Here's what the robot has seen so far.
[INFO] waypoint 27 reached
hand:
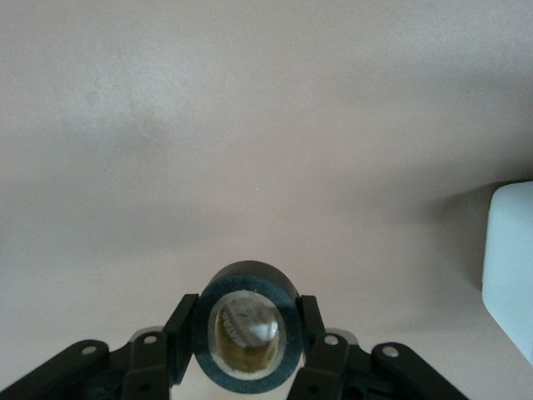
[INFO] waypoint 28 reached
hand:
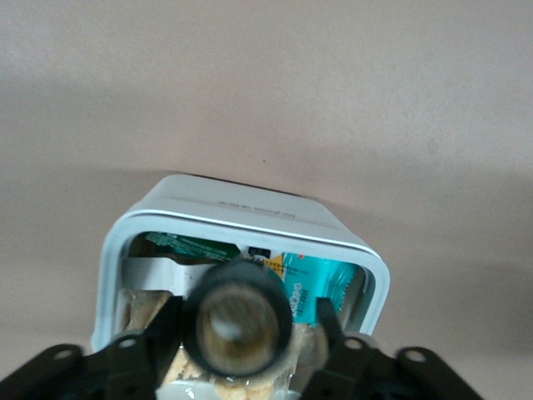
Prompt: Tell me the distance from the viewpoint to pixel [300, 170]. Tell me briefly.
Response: Pixel [300, 170] lies at roughly 27.4 cm from the camera.

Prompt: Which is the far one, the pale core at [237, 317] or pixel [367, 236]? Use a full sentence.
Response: Of the pale core at [237, 317] and pixel [367, 236], the camera is farther from pixel [367, 236].

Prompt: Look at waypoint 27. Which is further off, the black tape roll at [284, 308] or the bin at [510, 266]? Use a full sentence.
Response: Comparing how far the black tape roll at [284, 308] and the bin at [510, 266] are from the camera, the farther is the bin.

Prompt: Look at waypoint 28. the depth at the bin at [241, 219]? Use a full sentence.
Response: The camera sees the bin at [241, 219] at a depth of 16.9 cm.

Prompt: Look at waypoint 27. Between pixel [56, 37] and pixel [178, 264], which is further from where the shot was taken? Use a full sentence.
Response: In terms of distance to the camera, between pixel [178, 264] and pixel [56, 37] the larger belongs to pixel [178, 264].

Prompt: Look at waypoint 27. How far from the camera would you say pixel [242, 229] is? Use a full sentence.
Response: Relative to the camera, pixel [242, 229] sits at a depth of 34.7 cm.

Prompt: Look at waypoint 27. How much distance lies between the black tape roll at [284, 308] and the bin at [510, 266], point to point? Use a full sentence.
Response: A straight line from the black tape roll at [284, 308] to the bin at [510, 266] would be 24.3 cm long.

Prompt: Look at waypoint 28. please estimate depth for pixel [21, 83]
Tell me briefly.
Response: Measured from the camera, pixel [21, 83] is 23.2 cm away.

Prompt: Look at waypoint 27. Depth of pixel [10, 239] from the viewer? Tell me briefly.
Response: The camera sees pixel [10, 239] at a depth of 38.1 cm.

